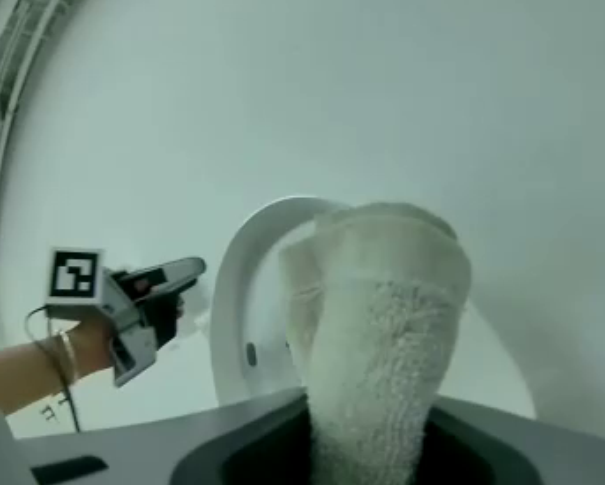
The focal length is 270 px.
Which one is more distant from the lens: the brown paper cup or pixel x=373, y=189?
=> can't see any brown paper cup
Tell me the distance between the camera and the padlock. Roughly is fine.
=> not in view
